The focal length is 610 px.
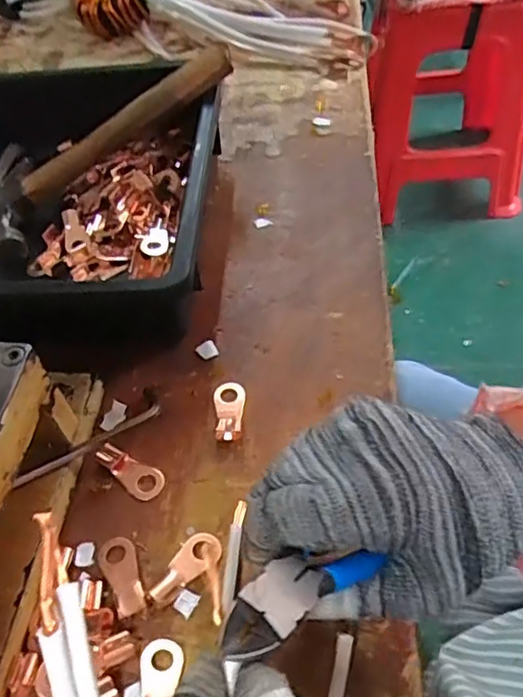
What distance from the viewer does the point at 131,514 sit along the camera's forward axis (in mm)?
318

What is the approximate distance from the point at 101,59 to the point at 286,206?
33.6cm

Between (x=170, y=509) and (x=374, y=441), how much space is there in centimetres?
14.1

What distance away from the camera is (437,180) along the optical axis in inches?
54.23

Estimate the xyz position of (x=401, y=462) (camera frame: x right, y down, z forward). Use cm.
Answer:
(5.0, 4.1, 21.5)

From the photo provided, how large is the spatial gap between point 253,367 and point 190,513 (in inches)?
4.00

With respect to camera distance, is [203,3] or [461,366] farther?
[461,366]

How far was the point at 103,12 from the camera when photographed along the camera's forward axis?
64.4 centimetres

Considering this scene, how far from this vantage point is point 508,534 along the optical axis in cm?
22.3

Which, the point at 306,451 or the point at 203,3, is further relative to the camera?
the point at 203,3

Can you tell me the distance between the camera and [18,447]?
276mm

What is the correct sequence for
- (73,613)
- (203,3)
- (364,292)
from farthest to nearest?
(203,3) → (364,292) → (73,613)

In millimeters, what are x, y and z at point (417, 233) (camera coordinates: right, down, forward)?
(352, -257, 1384)

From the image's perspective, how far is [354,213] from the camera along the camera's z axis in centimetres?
45.2

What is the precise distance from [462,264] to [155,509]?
1126 millimetres

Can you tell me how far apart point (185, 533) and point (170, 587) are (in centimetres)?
3.1

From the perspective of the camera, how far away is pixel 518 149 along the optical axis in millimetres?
1308

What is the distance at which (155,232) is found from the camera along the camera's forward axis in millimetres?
424

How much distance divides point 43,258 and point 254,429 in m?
0.213

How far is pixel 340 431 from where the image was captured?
9.19 inches

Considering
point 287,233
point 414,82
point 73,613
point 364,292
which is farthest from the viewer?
point 414,82

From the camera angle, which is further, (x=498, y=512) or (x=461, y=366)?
(x=461, y=366)

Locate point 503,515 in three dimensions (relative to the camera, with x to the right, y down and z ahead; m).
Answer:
(0.090, 0.062, 0.223)
